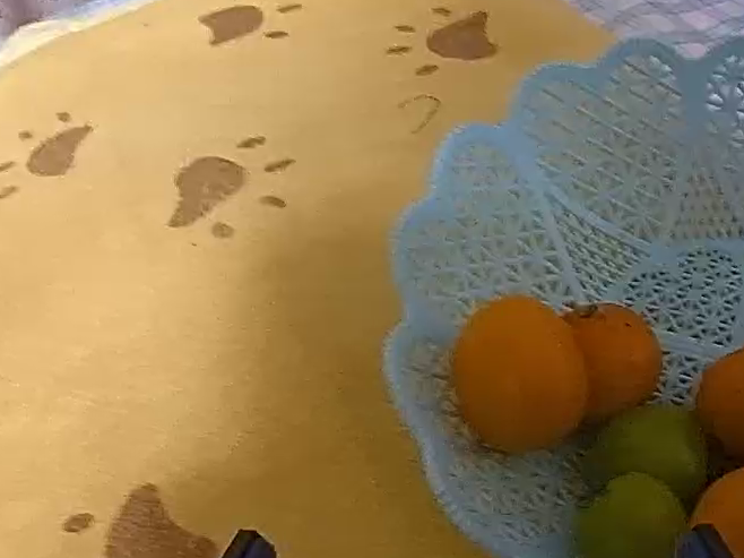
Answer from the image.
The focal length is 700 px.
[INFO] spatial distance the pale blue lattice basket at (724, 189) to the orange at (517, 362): 13 cm
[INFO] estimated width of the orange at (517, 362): 3 cm
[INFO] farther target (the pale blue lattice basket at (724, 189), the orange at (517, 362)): the pale blue lattice basket
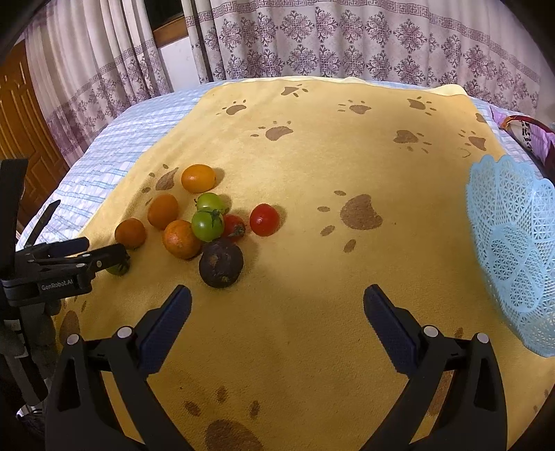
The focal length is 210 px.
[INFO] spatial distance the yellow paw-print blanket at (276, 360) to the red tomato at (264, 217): 12 cm
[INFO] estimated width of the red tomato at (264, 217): 3 cm
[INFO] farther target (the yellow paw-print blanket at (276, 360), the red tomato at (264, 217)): the red tomato
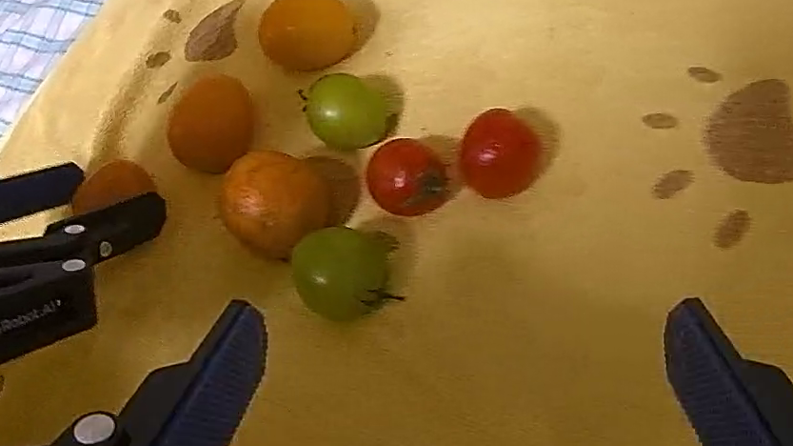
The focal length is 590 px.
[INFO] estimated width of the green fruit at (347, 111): 3 cm
